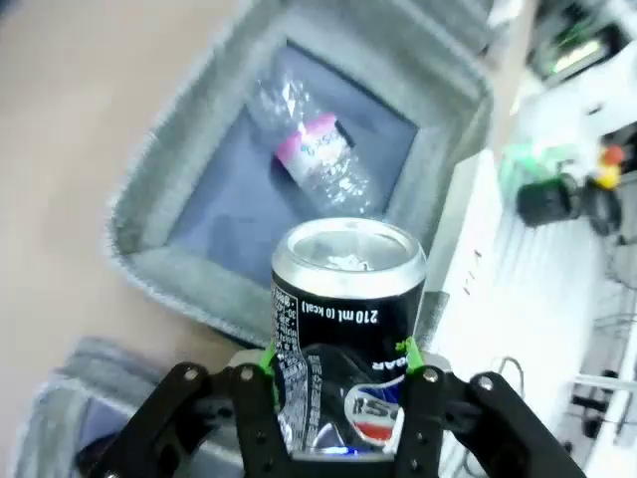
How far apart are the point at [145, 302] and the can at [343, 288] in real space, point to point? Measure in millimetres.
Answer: 226
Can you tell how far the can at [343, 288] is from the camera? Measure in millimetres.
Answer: 104
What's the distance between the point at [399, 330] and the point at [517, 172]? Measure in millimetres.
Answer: 596
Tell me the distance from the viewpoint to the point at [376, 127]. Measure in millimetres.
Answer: 341
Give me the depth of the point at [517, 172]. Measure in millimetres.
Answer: 580
